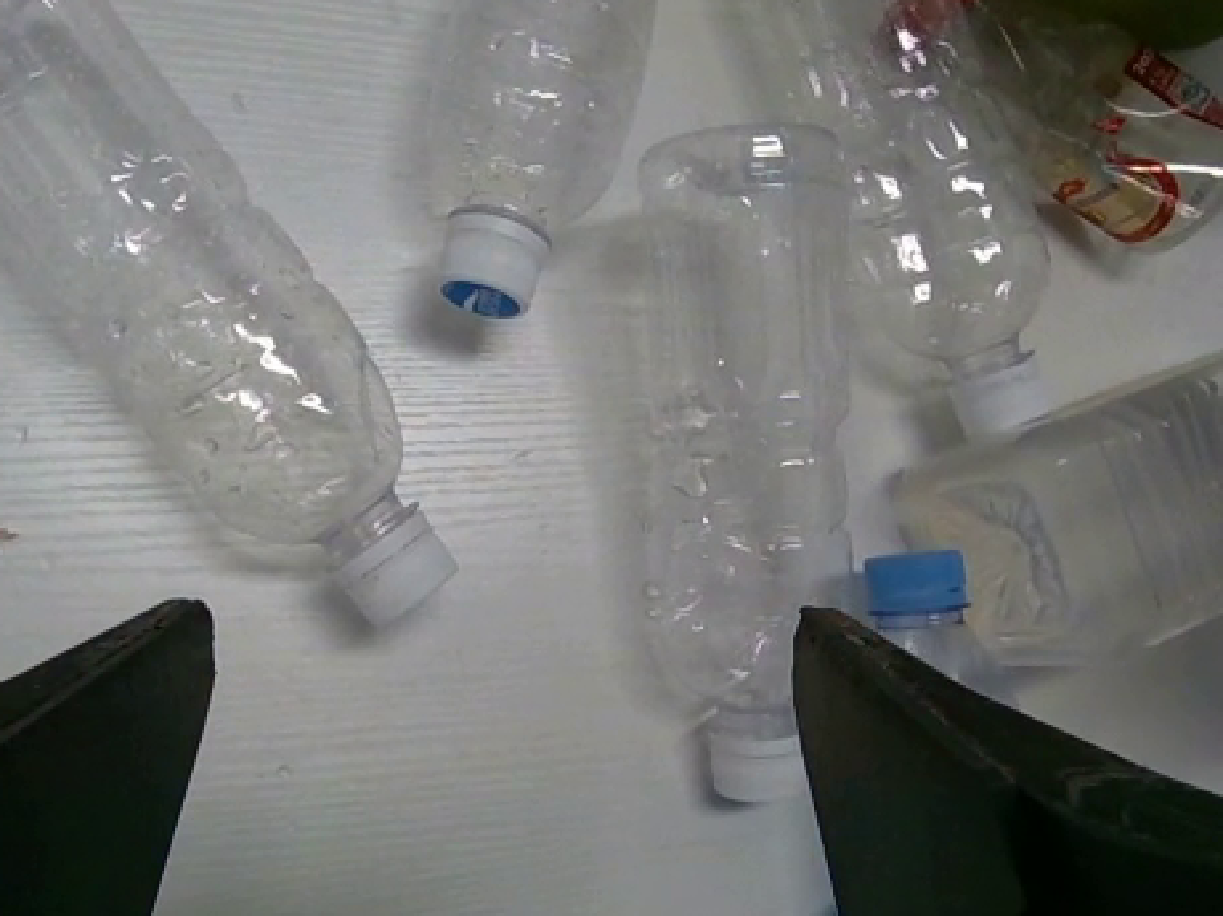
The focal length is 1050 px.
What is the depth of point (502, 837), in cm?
33.0
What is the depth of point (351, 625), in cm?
32.3
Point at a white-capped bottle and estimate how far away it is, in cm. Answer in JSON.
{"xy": [741, 203], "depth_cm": 30.8}
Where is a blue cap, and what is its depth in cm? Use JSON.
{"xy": [911, 582], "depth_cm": 34.0}
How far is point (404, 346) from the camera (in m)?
0.34
